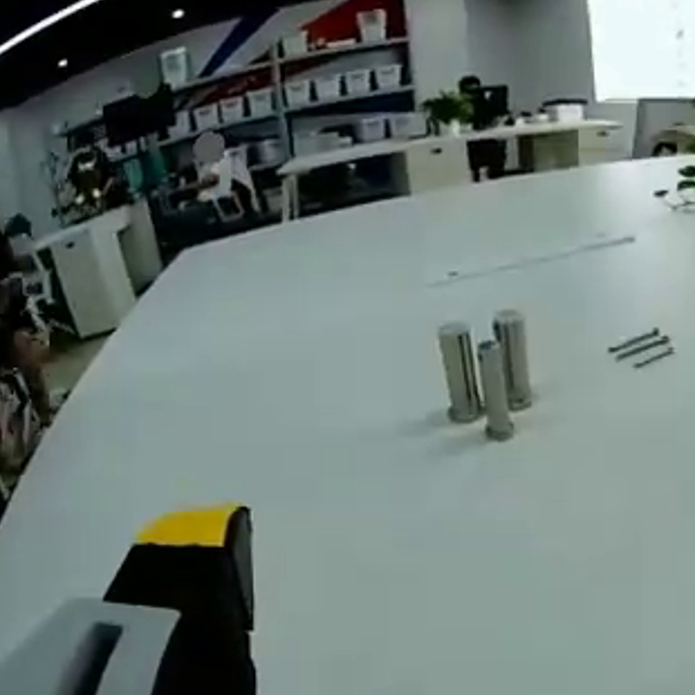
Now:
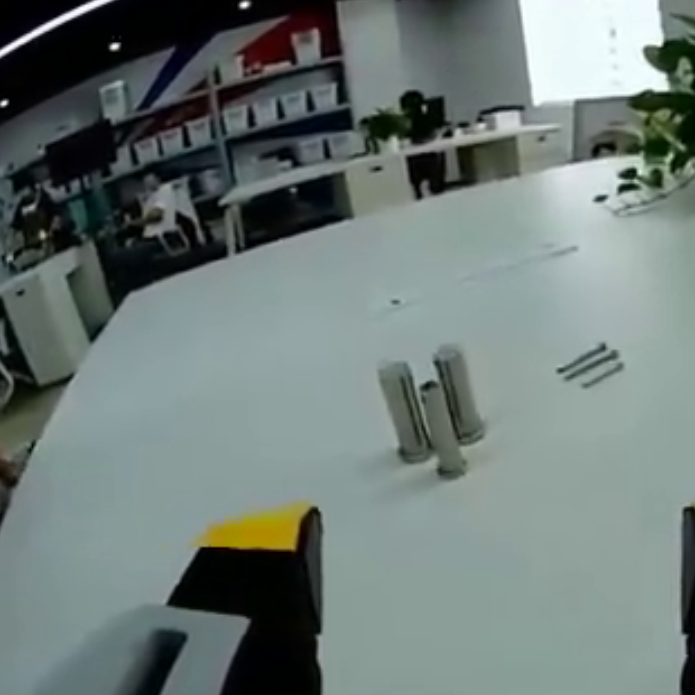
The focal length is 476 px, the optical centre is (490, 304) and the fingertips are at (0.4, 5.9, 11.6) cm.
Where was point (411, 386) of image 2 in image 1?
[468, 346]
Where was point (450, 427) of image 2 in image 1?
[503, 390]
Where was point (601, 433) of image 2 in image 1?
[650, 413]
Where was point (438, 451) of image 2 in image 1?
[488, 413]
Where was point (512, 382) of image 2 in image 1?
[564, 356]
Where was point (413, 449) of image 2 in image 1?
[463, 409]
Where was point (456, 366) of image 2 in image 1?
[514, 331]
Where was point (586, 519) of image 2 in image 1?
[630, 492]
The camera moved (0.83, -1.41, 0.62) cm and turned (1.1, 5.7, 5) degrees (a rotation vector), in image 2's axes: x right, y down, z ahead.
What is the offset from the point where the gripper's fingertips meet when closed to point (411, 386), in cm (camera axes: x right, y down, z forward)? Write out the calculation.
In image 1: (468, 346)
Lens distortion: too large to triangulate
Depth ≈ 28.0 cm
Right of the camera ≈ -4.8 cm
Down from the camera ≈ 4.9 cm
From the fingertips = (right, down, depth) − fingertips = (-4.8, 4.9, 28.0) − (0.4, 5.9, 11.6) = (-5.2, -1.0, 16.4) cm
Would closing now pinch that exact spot? no
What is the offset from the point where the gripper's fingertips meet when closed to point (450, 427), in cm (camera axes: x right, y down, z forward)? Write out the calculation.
In image 1: (503, 390)
Lens distortion: small
Corrected for the turn = (503, 390) rotated by (-1.1, -5.7, -5) degrees = (464, 400)
Disparity in y = 400 − 427 = -27 px
Pixels from centre = 400 − 304 = 96 px
Depth = (focal length × move down − pixels from centre × move ahead) ÷ disparity = (476 × (-1.41) − 96 × 0.62) ÷ (-27) = (-671.16 − 59.52) ÷ (-27) = -730.68 ÷ (-27) = 27.1 cm
Right of the camera ≈ -2.4 cm
Down from the camera ≈ 7.2 cm
From the fingertips = (right, down, depth) − fingertips = (-2.4, 7.2, 27.1) − (0.4, 5.9, 11.6) = (-2.8, 1.3, 15.5) cm
Would closing now pinch that exact spot? no
